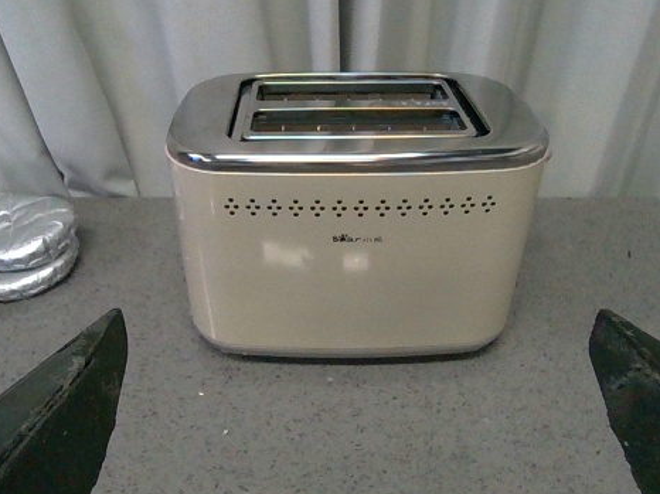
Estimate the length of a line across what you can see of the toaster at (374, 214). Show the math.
True size ≈ 23.2 cm
Edge pixels: (177, 214), (530, 214)
Size in the image = 530 - 177 = 353 px
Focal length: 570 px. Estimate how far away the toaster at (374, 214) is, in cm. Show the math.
Depth = focal length · true size / size in the image = 570 · 23.2 / 353 = 37.5 cm
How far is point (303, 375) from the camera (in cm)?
42.3
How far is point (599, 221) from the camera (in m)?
0.598
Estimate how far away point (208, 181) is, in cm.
34.5
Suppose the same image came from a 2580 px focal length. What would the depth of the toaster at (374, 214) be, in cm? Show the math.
Depth = focal length · true size / size in the image = 2580 · 23.2 / 353 = 169.6 cm
